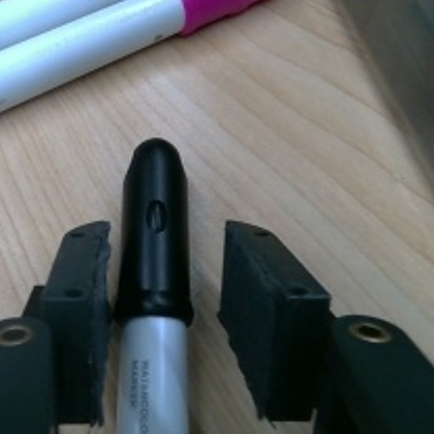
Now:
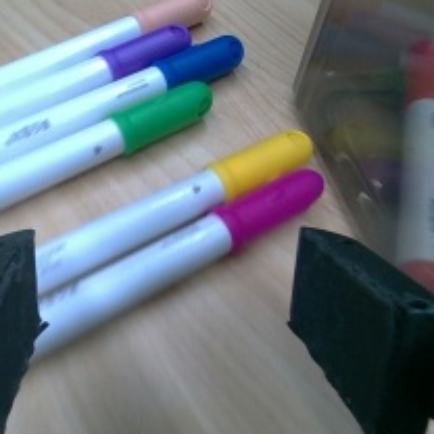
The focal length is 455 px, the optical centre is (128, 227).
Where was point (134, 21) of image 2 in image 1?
out of view
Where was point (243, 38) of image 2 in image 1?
out of view
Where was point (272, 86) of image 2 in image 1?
out of view
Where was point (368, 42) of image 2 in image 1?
out of view
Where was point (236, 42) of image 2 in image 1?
out of view
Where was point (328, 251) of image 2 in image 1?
on the gripper
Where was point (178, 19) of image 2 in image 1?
out of view
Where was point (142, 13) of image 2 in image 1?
out of view
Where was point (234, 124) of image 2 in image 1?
out of view
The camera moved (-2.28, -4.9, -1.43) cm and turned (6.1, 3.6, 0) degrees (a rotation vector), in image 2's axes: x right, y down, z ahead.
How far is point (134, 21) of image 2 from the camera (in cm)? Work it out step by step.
In image 1: out of view, so can't triangulate
Estimated depth ≈ 20.7 cm
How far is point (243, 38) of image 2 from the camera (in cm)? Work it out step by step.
In image 1: out of view, so can't triangulate
Estimated depth ≈ 23.0 cm
